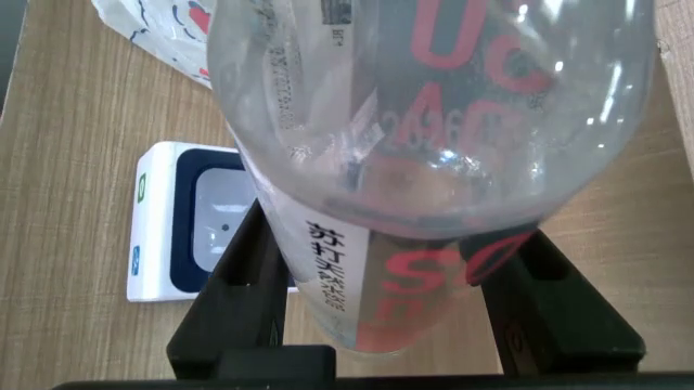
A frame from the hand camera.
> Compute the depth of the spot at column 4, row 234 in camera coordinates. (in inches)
7.9 in
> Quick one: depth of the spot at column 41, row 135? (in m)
0.213 m
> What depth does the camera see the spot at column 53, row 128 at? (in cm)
21.7 cm
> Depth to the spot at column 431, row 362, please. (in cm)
35.8 cm
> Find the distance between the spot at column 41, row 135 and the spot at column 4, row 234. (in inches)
2.4 in
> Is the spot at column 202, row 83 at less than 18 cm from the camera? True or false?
false
